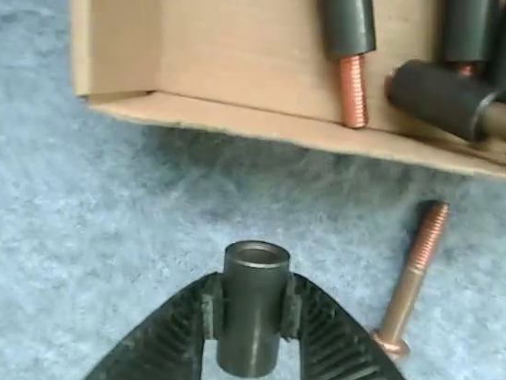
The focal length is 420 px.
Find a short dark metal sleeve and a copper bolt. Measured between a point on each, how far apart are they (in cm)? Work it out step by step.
Short dark metal sleeve: pixel (344, 1), depth ≈ 13.3 cm
Copper bolt: pixel (351, 65), depth ≈ 14.3 cm
Difference in the image plane ≈ 1.7 cm
Depth difference = 14.3 − 13.3 = 1.0 cm
Distance = √(difference in the image plane² + depth difference²) = √(1.7² + 1.0²) = 2.0 cm
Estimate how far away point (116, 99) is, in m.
0.129
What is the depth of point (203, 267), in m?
0.187
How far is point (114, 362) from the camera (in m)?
0.087
